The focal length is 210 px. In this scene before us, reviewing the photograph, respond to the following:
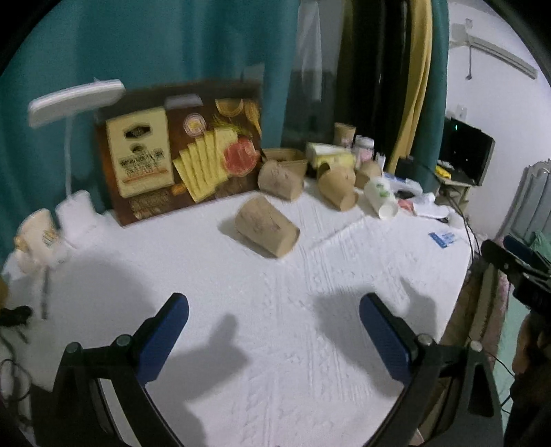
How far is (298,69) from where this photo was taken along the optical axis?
104.3 centimetres

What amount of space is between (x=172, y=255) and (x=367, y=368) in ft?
1.043

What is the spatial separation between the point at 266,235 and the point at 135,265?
0.216 metres

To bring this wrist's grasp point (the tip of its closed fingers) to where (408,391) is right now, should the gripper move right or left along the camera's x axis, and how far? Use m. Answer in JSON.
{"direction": "right", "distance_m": 0.043}

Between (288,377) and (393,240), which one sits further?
(393,240)

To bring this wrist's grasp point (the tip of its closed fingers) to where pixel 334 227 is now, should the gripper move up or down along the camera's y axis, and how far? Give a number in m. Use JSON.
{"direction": "up", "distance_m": 0.046}

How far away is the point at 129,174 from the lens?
310 millimetres

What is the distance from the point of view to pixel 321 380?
182 mm

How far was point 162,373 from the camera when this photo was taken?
168 mm

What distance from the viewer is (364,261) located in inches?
12.96

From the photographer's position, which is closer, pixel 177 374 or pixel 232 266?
pixel 177 374

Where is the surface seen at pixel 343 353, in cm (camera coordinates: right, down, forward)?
(8.2, 13.9, 20.8)

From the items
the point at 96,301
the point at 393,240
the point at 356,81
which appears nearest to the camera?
the point at 96,301

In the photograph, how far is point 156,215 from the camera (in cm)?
38.5

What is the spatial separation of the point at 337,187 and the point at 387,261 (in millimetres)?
190

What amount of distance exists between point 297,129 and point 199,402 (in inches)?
54.03

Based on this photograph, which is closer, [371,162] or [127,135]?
[127,135]

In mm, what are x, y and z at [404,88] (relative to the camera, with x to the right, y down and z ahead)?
(670, -738, 726)

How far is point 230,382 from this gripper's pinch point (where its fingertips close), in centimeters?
13.3

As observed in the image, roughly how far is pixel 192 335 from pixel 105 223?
335 millimetres

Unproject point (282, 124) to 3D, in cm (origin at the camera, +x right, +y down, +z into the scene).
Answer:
(2.6, -30.4, 53.7)

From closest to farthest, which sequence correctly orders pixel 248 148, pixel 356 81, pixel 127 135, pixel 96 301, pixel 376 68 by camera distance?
pixel 96 301, pixel 127 135, pixel 248 148, pixel 376 68, pixel 356 81

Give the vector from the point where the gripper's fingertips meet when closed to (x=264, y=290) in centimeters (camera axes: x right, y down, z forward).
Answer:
(-1.0, 4.1, 14.7)

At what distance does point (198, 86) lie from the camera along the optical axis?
0.953ft

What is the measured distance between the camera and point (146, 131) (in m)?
0.286

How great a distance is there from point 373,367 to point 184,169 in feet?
1.442

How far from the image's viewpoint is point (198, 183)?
15.93 inches
